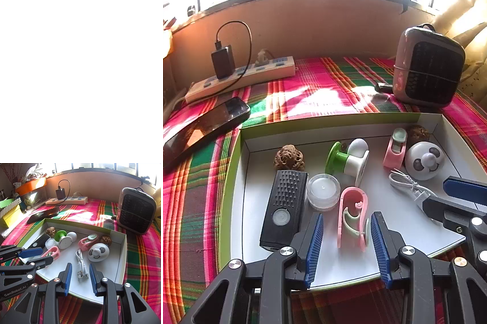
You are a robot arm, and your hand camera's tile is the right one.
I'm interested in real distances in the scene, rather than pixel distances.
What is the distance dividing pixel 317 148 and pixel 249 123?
0.359ft

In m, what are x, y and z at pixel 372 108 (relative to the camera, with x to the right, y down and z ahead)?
(0.069, -0.081, 0.247)

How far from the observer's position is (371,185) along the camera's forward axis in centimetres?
16.0

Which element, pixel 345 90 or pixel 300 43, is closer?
pixel 345 90

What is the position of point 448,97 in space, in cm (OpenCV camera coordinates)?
(20.2, -11.4, 22.7)

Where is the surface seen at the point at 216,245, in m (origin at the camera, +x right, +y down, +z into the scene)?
(-0.101, 0.072, 0.124)

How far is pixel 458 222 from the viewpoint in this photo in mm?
83

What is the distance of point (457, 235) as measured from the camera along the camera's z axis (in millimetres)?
120

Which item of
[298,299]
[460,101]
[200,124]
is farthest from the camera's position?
[460,101]

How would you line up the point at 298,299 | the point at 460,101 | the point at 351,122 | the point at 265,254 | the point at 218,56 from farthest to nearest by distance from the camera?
1. the point at 460,101
2. the point at 218,56
3. the point at 351,122
4. the point at 265,254
5. the point at 298,299

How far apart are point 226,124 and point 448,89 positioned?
34.1cm

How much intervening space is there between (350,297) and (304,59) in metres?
0.488

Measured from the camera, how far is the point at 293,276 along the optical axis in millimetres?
65

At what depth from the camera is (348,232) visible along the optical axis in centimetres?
12.1

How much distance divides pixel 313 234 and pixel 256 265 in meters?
0.037

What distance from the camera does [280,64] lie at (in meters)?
0.309

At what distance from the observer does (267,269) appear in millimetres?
65

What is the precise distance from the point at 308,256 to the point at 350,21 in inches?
20.71

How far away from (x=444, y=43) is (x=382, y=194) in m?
0.239

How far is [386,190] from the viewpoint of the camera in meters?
0.156

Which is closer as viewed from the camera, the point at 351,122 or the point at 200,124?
the point at 351,122

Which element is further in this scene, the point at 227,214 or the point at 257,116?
the point at 257,116

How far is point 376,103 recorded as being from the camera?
25.7 cm
